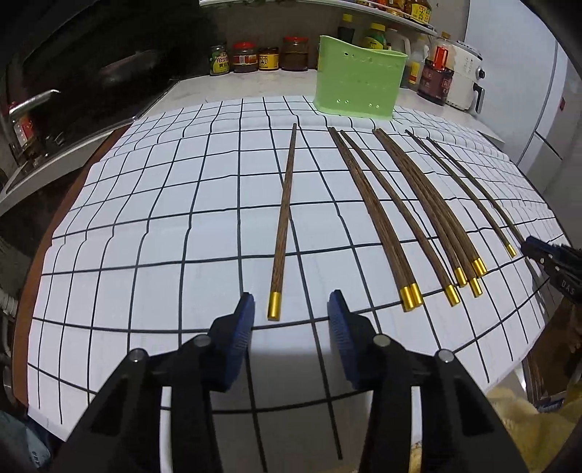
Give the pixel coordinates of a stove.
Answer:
(72, 91)

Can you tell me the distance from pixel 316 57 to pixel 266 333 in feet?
2.74

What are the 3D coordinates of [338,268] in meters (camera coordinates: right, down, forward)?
(0.032, 0.015, 0.147)

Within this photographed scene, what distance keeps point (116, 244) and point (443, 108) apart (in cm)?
90.9

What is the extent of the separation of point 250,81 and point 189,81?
0.832 feet

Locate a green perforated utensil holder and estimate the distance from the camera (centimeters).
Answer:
(359, 86), 27.7 centimeters

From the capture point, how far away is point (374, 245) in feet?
0.52

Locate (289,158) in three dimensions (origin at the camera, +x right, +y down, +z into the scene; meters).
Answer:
(-0.001, -0.091, 0.223)

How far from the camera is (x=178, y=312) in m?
0.12

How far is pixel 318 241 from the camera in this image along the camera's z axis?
0.16 m

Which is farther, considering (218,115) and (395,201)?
(218,115)

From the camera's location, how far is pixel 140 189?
0.623 ft

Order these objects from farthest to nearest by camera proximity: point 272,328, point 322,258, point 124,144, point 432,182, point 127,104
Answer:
1. point 127,104
2. point 124,144
3. point 432,182
4. point 322,258
5. point 272,328

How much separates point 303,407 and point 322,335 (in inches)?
1.70

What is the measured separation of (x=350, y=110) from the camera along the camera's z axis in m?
0.31

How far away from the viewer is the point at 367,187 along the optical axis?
0.643ft

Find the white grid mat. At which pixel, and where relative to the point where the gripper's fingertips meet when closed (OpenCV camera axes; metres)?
[144, 255], offset (-0.108, -0.027, 0.011)

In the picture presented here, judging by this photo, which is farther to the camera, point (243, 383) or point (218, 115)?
point (218, 115)

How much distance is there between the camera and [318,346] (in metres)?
0.12

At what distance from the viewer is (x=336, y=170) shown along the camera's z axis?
21.4 cm
